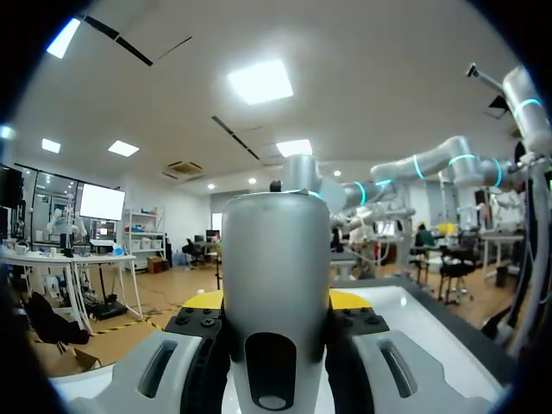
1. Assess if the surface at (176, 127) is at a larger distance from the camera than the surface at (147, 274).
No
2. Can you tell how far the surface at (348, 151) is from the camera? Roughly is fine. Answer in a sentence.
The depth is 3.4 m.
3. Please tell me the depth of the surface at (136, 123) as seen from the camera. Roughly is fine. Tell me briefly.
Roughly 1.9 m.
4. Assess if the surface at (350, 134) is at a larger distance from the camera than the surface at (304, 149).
No
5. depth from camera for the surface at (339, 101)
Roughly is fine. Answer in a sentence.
It's about 2.0 m away.
